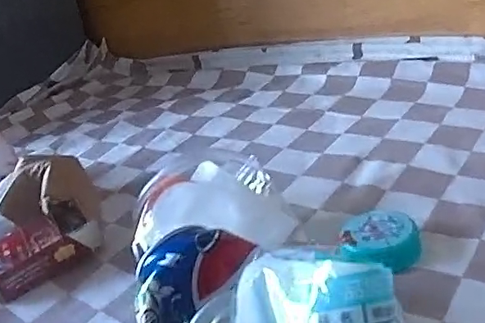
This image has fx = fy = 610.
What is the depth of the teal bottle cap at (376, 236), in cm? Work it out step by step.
True size ≈ 4.9 cm
Opposite edges: (342, 228), (421, 248)
Apparent size = √((421 - 342)² + (248 - 228)²) = 81 px
Depth = focal length × true size / apparent size = 610 × 4.9 / 81 = 36.9 cm
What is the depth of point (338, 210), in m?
0.421
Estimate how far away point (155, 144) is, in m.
0.590
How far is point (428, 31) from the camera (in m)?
0.627
